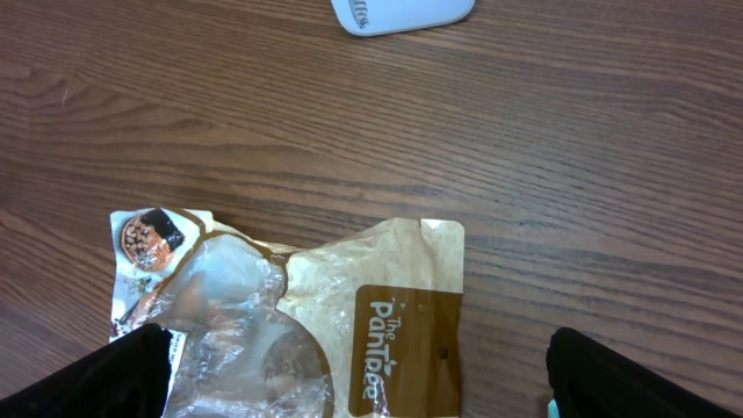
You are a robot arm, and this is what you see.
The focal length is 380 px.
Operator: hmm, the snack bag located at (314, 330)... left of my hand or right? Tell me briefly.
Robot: Going by the photo, left.
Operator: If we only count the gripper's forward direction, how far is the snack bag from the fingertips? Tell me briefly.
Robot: 89 millimeters along the approach axis.
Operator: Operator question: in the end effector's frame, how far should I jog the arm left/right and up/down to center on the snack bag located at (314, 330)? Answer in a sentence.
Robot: Shift 31 millimeters to the left and 77 millimeters down.
